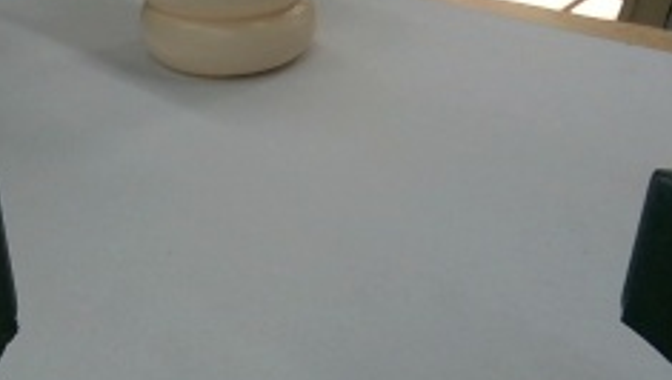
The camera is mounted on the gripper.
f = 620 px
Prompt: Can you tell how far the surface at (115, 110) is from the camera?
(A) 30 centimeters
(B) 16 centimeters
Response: (A)

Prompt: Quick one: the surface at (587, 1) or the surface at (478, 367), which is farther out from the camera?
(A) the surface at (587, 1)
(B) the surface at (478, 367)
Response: (A)

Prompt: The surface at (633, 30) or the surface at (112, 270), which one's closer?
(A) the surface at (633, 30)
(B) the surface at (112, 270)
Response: (B)

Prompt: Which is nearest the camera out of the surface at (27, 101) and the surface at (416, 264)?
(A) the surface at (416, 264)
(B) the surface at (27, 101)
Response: (A)

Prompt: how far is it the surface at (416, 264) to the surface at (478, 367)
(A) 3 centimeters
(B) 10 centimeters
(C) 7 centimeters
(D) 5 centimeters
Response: (D)

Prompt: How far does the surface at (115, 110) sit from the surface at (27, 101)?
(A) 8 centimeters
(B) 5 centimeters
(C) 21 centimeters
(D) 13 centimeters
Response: (B)

